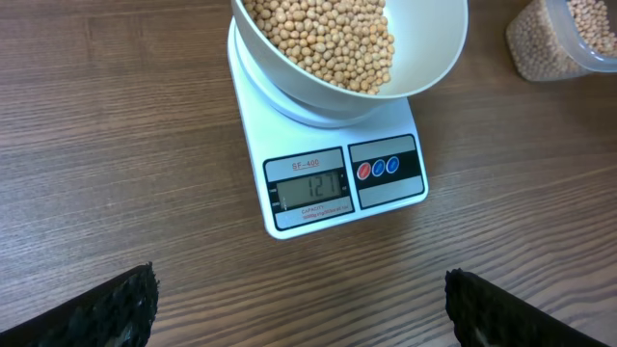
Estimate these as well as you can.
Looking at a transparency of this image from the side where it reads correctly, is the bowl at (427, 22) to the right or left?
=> right
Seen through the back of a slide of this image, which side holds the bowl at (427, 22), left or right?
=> left
